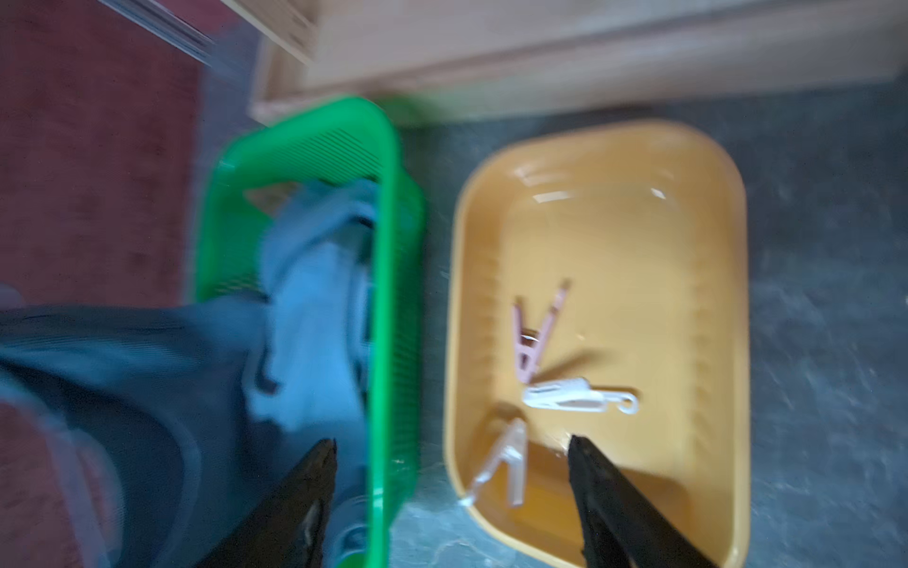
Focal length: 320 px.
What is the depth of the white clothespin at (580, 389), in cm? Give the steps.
Physical size ≈ 2.5 cm
Endpoints: (580, 411), (581, 377)
Apparent size = √((581 - 580)² + (411 - 377)²) = 34 px
Depth = focal length · physical size / apparent size = 320 · 2.5 / 34 = 23.5 cm
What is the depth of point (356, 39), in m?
0.40
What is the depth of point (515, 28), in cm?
29.8
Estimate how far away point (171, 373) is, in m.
0.27
